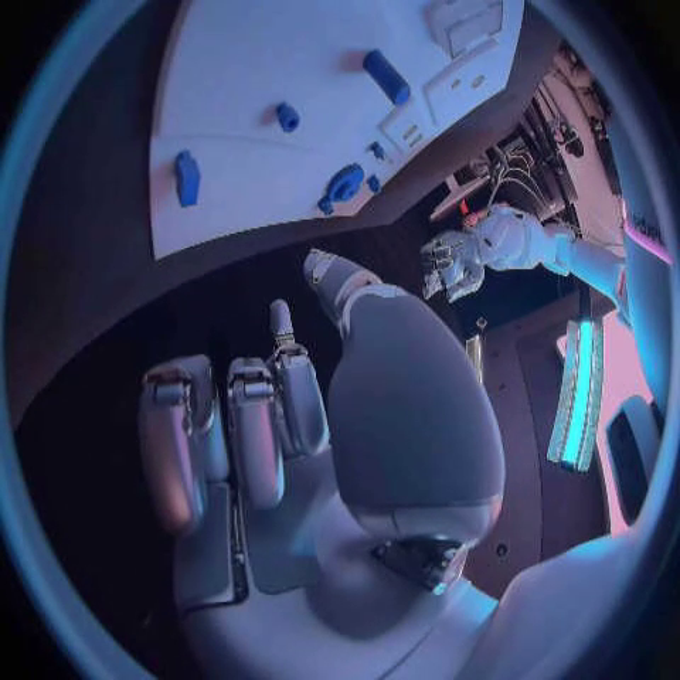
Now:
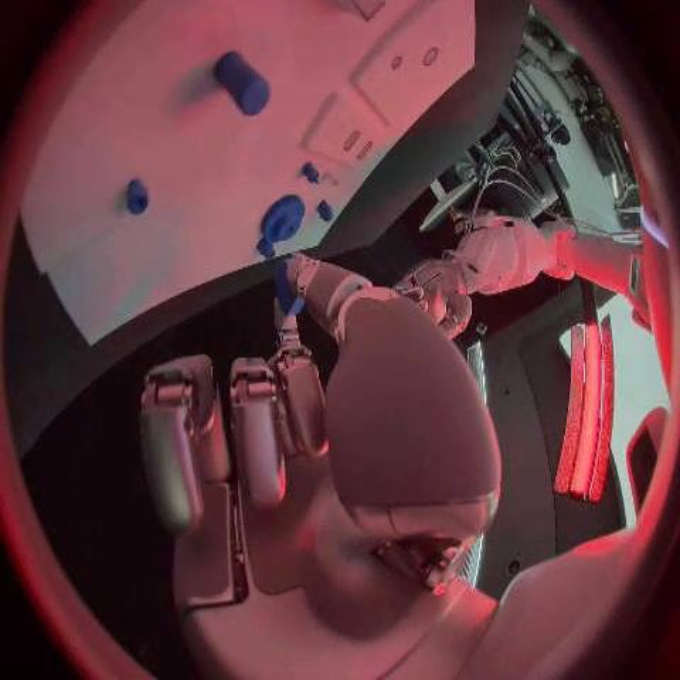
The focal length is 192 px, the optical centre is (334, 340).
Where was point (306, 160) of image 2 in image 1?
[375, 140]
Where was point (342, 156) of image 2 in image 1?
[400, 142]
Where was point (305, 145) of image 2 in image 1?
[381, 127]
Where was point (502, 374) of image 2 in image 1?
[499, 368]
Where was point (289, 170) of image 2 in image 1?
[364, 144]
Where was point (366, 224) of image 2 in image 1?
[392, 204]
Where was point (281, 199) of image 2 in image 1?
[350, 166]
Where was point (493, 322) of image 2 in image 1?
[494, 318]
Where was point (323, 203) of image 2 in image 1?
[373, 177]
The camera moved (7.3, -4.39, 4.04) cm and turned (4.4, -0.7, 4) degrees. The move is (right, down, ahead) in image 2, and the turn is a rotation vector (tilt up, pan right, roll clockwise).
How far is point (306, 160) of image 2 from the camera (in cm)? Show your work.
Match in image 1: (375, 140)
Lens distortion: too large to triangulate
Depth: about 16.9 cm
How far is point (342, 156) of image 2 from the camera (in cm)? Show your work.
Match in image 1: (400, 142)
Lens distortion: too large to triangulate
Depth: about 18.5 cm
